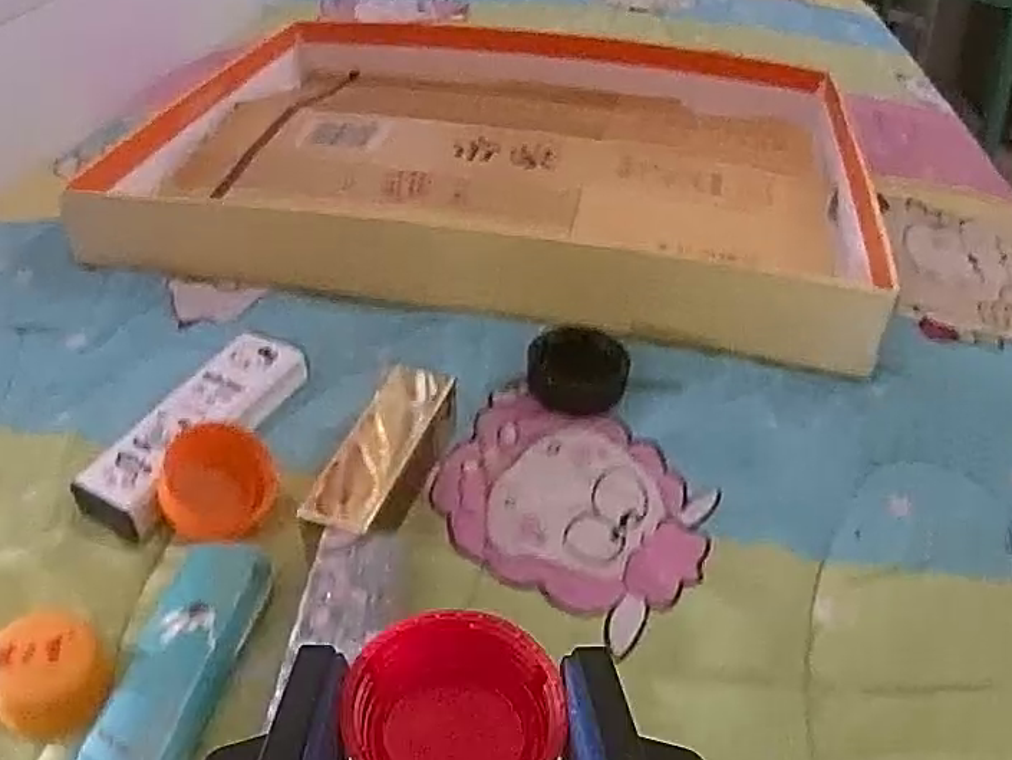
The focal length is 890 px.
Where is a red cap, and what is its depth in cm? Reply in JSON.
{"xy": [448, 706], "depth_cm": 12.0}
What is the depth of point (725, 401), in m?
0.26
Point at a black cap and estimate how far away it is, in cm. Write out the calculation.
Location: (576, 369)
Endpoints: (527, 371), (629, 371)
Size in pixels = 629 − 527 = 102 px
Actual size ≈ 3.0 cm
Distance = focal length × actual size ÷ size in pixels = 890 × 3.0 ÷ 102 = 26.2 cm
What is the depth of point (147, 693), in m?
0.17
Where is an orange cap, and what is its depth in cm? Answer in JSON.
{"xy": [42, 667], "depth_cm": 17.9}
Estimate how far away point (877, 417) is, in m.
0.25
